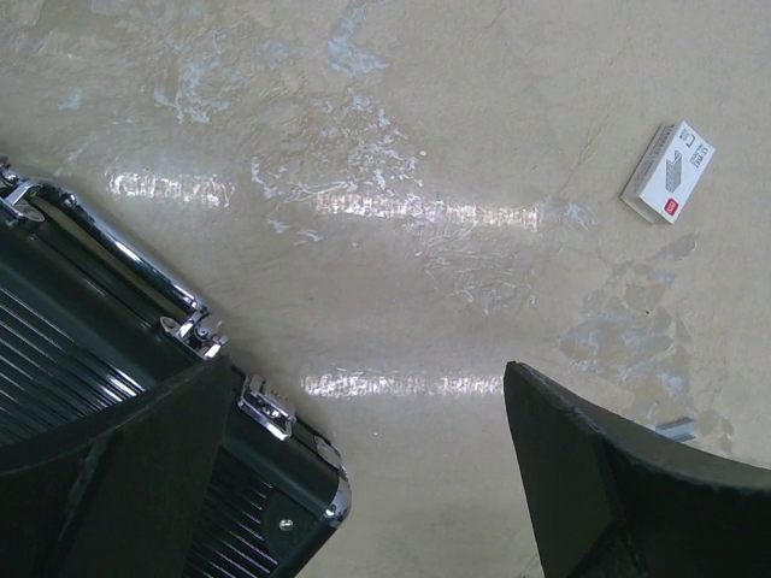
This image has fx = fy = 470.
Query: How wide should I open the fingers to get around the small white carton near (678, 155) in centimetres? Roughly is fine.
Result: Something like 3 cm.
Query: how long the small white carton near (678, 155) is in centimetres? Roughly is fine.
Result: Around 6 cm, longest side.
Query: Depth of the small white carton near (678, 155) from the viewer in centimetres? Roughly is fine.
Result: About 27 cm.
